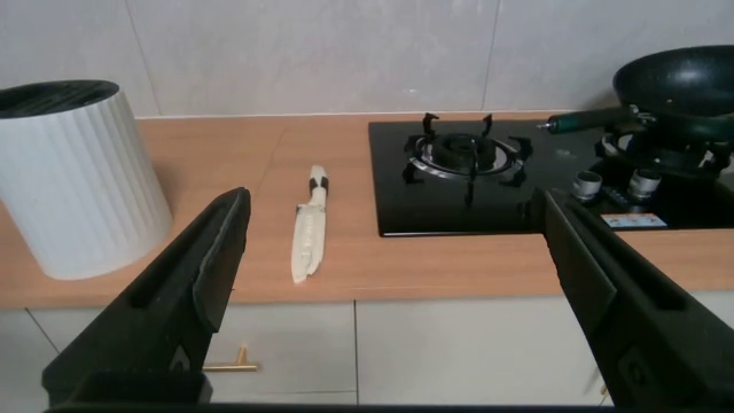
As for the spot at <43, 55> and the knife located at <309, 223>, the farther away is the spot at <43, 55>.
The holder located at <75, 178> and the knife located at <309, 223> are 266 mm apart.
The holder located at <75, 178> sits 382 mm from the camera.
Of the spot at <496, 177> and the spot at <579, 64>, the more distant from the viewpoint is the spot at <579, 64>.
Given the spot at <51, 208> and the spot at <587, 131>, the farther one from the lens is the spot at <587, 131>.
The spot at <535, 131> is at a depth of 806 mm.
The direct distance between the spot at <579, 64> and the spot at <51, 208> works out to 1019 mm.
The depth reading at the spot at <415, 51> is 848 mm.
